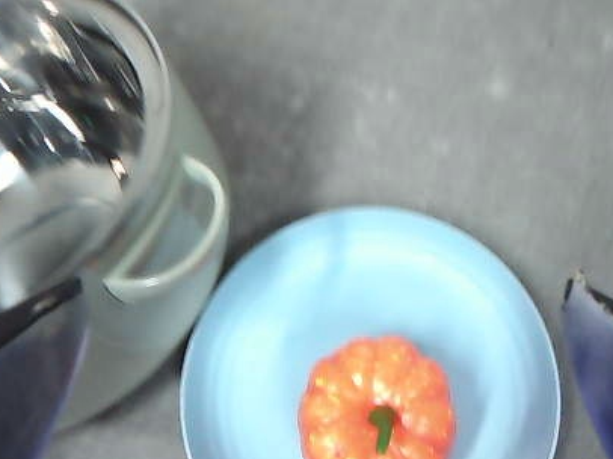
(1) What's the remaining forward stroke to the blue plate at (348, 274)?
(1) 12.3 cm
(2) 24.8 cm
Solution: (2)
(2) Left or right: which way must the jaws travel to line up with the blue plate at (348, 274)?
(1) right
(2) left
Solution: (1)
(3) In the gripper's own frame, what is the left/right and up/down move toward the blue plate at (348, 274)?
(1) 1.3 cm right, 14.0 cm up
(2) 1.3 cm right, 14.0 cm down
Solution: (2)
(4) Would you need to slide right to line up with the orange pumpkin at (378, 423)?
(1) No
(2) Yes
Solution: (2)
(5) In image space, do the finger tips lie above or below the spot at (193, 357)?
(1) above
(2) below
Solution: (1)
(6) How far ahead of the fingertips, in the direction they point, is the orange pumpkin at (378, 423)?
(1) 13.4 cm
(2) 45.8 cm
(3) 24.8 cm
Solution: (1)
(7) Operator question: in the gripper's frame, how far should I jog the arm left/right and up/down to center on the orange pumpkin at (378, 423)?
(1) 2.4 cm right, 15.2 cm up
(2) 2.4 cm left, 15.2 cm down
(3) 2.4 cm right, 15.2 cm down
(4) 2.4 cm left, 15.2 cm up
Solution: (3)
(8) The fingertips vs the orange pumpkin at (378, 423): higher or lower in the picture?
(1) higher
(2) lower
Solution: (1)
